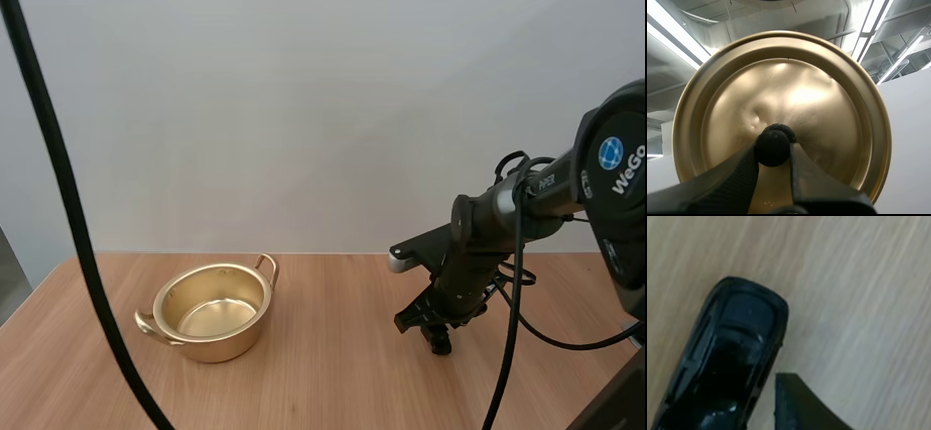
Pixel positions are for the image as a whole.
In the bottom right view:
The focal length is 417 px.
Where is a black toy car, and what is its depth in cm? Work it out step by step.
Position in the image: (721, 373)
Endpoints: (679, 366), (756, 400)
Size in pixels = √((756 - 679)² + (400 - 366)²) = 84 px
Actual size ≈ 2.6 cm
Depth = focal length × actual size / size in pixels = 417 × 2.6 / 84 = 12.9 cm
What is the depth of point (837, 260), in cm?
15.2
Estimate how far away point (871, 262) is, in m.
0.154
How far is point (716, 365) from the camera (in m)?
0.127
